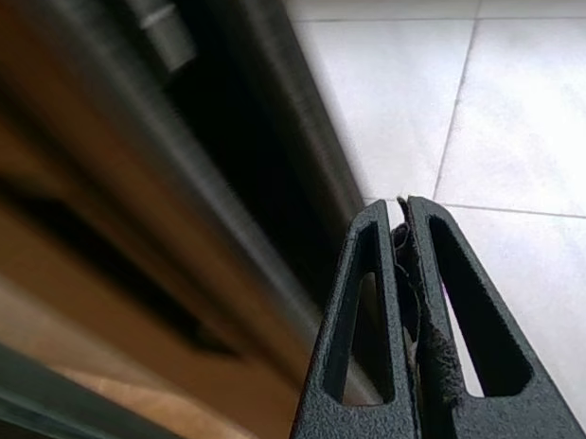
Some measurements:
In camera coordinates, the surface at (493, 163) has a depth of 58in.
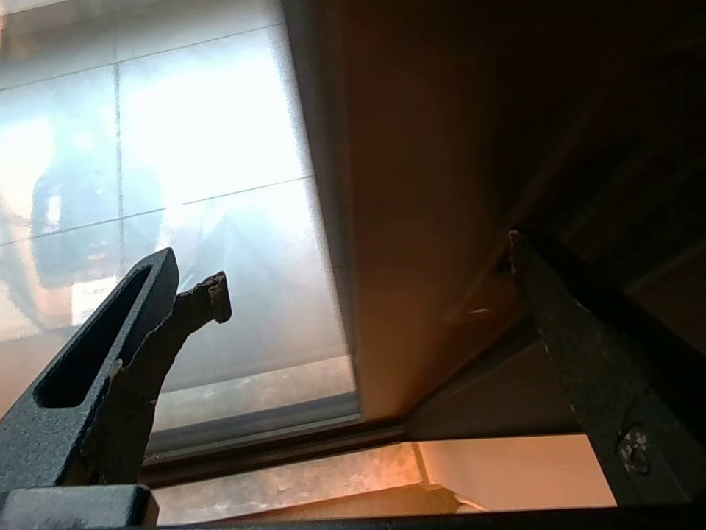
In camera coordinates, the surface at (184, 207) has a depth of 57in.
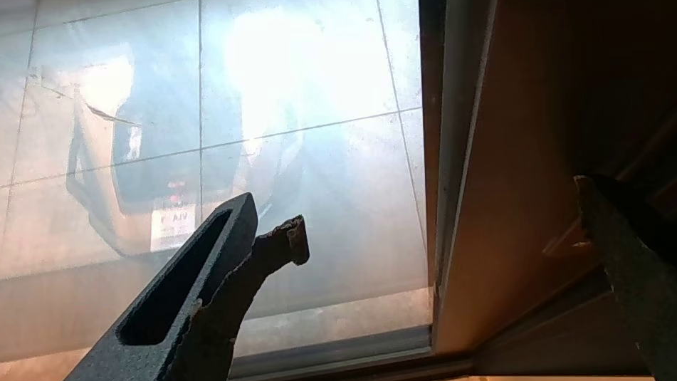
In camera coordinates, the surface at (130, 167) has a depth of 60in.
